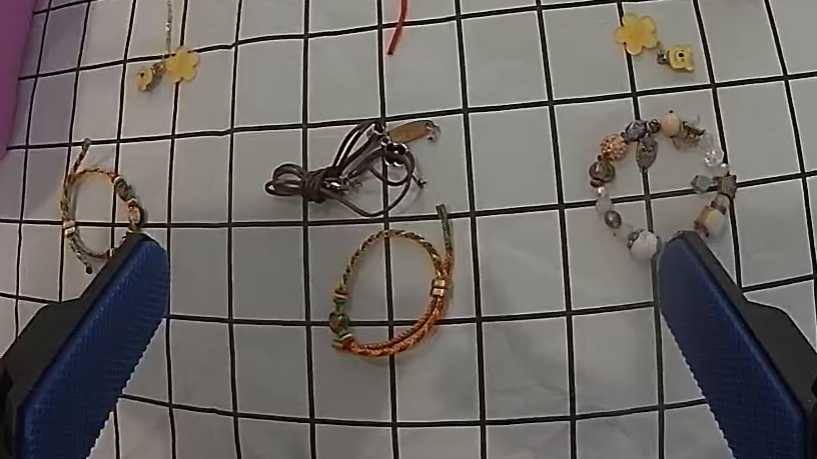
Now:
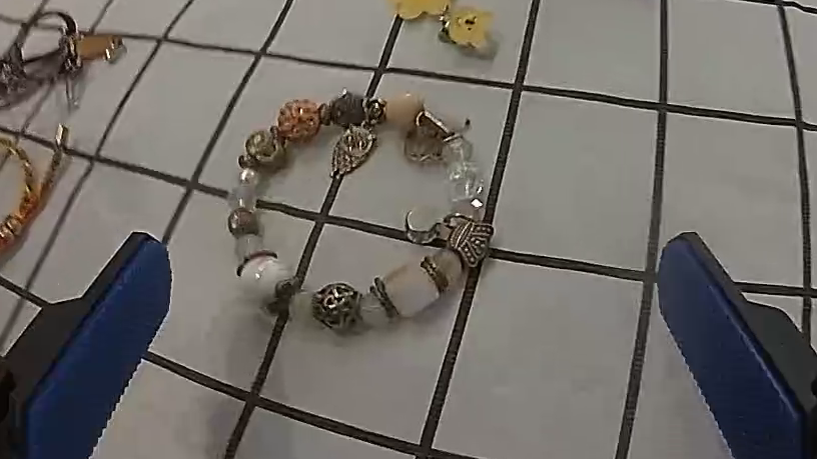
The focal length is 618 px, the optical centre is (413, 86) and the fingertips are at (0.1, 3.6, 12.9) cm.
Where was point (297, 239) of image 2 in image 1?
[640, 214]
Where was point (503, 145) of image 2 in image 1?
[718, 125]
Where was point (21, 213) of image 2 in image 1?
[442, 274]
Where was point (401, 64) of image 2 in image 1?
[645, 87]
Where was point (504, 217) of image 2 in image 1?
[734, 166]
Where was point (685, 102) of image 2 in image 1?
[795, 71]
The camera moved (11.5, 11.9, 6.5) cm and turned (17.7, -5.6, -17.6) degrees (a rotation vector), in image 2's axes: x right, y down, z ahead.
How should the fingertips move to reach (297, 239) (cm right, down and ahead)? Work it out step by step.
Same point in image 1: (640, 214)
Lens distortion: too large to triangulate
Depth ≈ 14.0 cm
Right of the camera ≈ -2.7 cm
Down from the camera ≈ 3.6 cm
From the fingertips = (right, down, depth) - fingertips = (-2.7, 3.6, 14.0) - (0.1, 3.6, 12.9) = (-2.8, 0.0, 1.1) cm
If I closed now, would that point be between the fingertips? maybe
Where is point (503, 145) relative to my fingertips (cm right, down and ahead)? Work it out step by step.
Same point in image 1: (718, 125)
Lens distortion: too large to triangulate
Depth ≈ 14.9 cm
Right of the camera = (x - centre x) * depth / focal length = (503 - 413) * 14.9 / 618 = 2.2 cm
Down from the camera = (y - centre y) * depth / focal length = (145 - 86) * 14.9 / 618 = 1.4 cm
From the fingertips = (right, down, depth) - fingertips = (2.2, 1.4, 14.9) - (0.1, 3.6, 12.9) = (2.1, -2.2, 2.0) cm
If I closed now, would that point be between the fingertips? no
